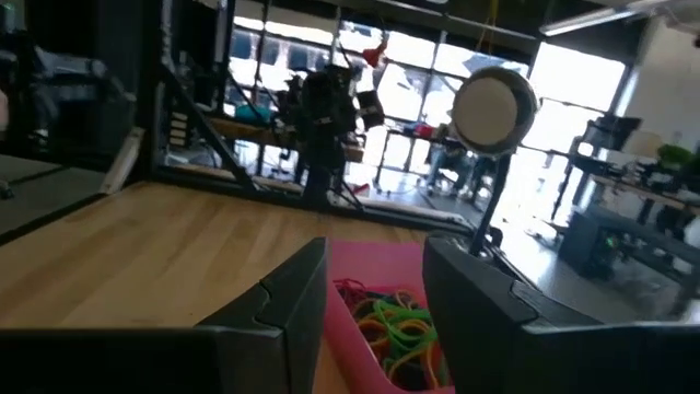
The depth at point (161, 25) is 0.66 m.
In this image, the depth of point (412, 334) is roughly 0.36 m.
The distance from the camera to point (77, 171) comes out to 0.71 m.
The depth of point (598, 53) is 4.05 m.
The photo places point (429, 196) at a depth of 4.48 m.
Point (609, 19) is at a depth of 3.70 m.
The z-distance from the camera to point (524, 30) is 4.21 m.
